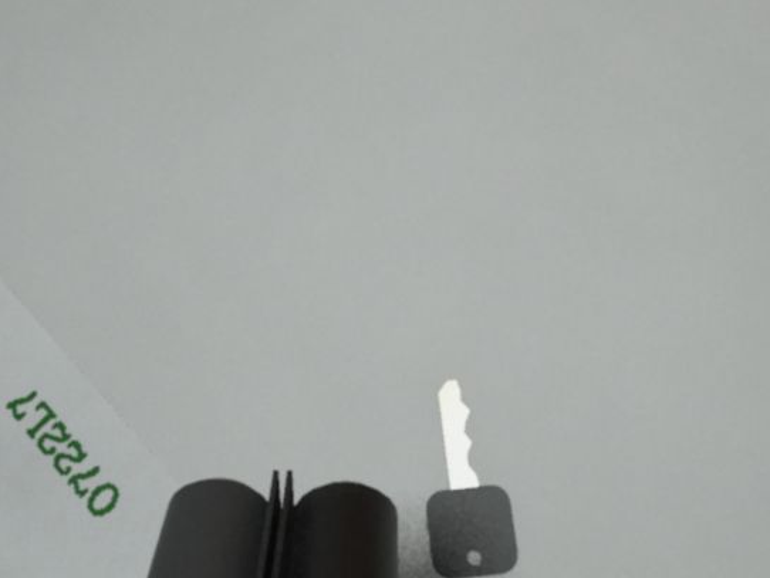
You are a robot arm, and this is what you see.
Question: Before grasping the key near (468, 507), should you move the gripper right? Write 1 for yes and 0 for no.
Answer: 1

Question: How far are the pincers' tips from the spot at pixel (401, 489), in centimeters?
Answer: 11.8 cm

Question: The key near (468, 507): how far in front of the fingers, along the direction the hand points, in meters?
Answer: 0.071 m

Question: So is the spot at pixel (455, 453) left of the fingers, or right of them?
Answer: right

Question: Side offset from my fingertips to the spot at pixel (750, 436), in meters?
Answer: right: 0.112 m

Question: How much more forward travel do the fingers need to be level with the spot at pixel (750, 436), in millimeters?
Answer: 82 mm

